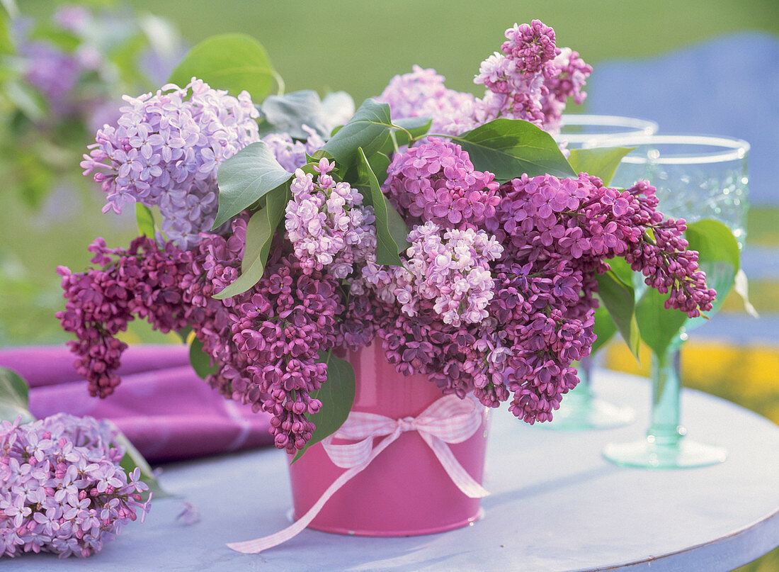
Prompt: Does the pink metal bucket measure less than 25 centimetres from side to side? True or false?
Response: True.

Prompt: I wonder which is bigger, the lilac bouquet at 371,235 or the pink checkered ribbon.
Response: The lilac bouquet.

Prompt: distance from camera to the pink metal bucket?
Response: 74.2 centimetres.

Prompt: What's the as-the-crow-flies distance from the glass foot at 663,454 to the pink checkered ribbon at 363,453?
Response: 25.5 centimetres.

